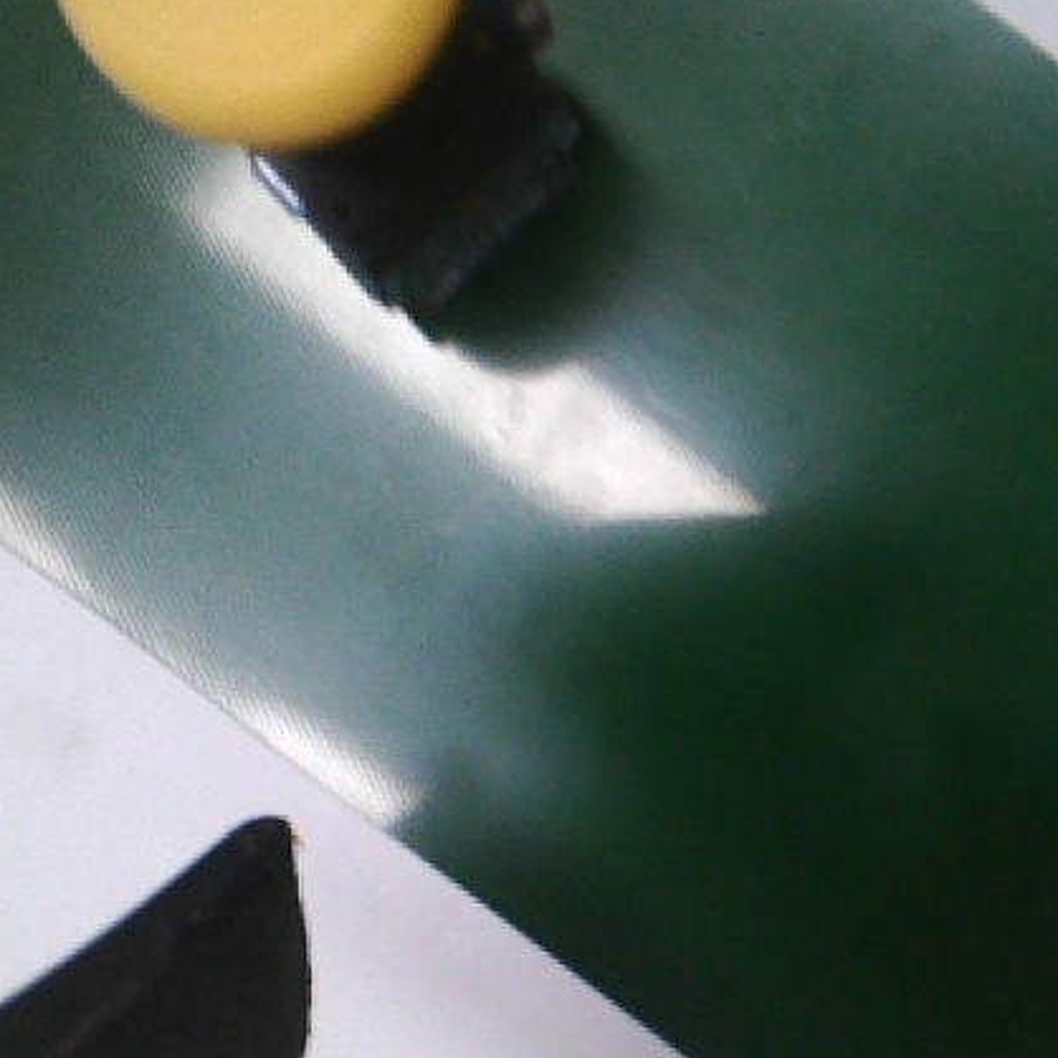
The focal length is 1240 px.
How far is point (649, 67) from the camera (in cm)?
18.5
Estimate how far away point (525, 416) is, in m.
0.186
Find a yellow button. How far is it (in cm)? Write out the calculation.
Location: (269, 67)
Edge pixels: (99, 67), (426, 67)
Apparent size = 426 - 99 = 327 px
True size: about 2.8 cm
Distance = focal length * true size / apparent size = 1240 * 2.8 / 327 = 10.6 cm
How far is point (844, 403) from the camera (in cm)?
18.4
